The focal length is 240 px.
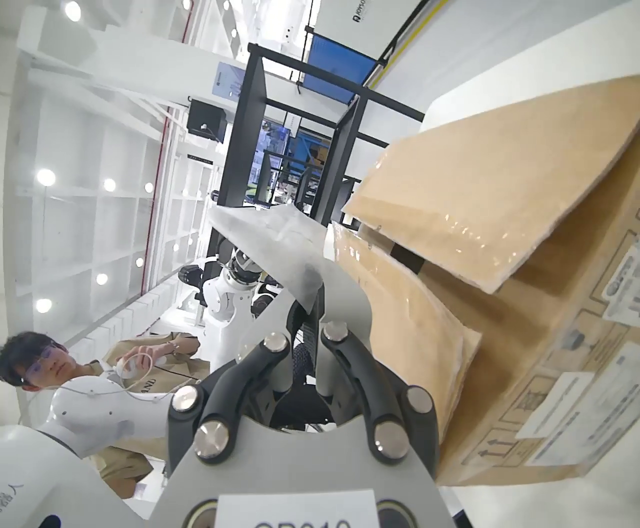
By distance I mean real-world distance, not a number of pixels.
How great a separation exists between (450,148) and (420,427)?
20.2 cm

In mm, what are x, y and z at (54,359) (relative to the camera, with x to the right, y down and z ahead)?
(-796, 282, 683)

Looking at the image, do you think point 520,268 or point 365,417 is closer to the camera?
point 365,417

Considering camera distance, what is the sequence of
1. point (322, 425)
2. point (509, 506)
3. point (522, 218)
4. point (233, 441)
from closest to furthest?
point (233, 441)
point (522, 218)
point (509, 506)
point (322, 425)

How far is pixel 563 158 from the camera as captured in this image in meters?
0.10

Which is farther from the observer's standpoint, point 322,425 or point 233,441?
point 322,425

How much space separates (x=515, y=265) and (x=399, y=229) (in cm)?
10.7

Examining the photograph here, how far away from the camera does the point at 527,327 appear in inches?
4.51

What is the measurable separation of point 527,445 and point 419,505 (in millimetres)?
155

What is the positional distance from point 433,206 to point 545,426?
15.0cm

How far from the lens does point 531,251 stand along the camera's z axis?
9.0 cm

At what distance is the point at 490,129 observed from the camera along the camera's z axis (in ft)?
0.50

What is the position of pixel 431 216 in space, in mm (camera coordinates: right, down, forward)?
(81, -33, 165)

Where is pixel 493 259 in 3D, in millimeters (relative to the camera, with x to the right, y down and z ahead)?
(79, -3, 104)

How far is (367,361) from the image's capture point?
7.6cm

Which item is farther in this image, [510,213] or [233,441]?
[510,213]

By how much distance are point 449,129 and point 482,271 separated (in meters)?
0.16

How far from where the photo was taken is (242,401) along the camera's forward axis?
0.217 feet

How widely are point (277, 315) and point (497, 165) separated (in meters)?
0.15

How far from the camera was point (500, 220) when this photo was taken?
0.11 m

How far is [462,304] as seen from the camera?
0.521 ft

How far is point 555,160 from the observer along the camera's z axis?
0.10 meters

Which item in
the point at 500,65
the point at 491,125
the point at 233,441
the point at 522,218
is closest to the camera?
the point at 233,441
